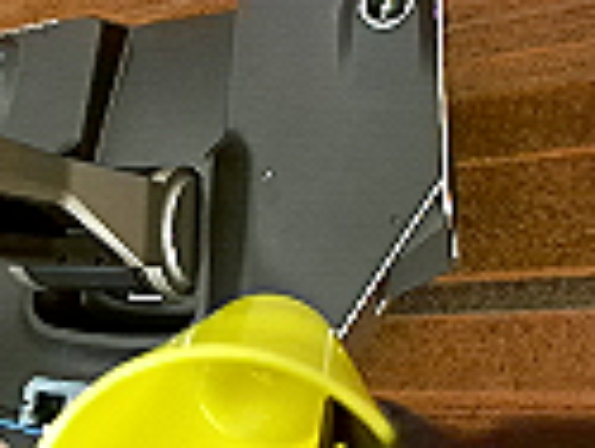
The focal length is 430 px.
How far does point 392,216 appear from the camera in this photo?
0.40 metres

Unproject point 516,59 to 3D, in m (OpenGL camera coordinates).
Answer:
(0.328, 0.247, -0.648)

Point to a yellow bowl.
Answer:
(221, 383)

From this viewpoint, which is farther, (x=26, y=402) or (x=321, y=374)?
(x=26, y=402)

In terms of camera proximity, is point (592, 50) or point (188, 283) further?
point (592, 50)

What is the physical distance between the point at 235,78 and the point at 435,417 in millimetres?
572

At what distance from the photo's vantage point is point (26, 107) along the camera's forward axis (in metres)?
0.56

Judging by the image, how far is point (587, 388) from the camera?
2.014 ft

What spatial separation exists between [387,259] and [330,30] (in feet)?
0.80

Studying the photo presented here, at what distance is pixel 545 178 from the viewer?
63.6 cm

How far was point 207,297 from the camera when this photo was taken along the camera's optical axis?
0.41 meters

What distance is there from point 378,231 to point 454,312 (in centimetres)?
34.4

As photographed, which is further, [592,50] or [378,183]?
[592,50]

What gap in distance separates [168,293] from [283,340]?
0.29 metres

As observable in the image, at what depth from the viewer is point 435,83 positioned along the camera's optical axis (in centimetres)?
41.5

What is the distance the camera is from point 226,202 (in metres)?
0.43

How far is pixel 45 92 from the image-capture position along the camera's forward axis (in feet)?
1.82

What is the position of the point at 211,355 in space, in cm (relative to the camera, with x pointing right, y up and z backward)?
(-2.3, -3.5, -11.4)
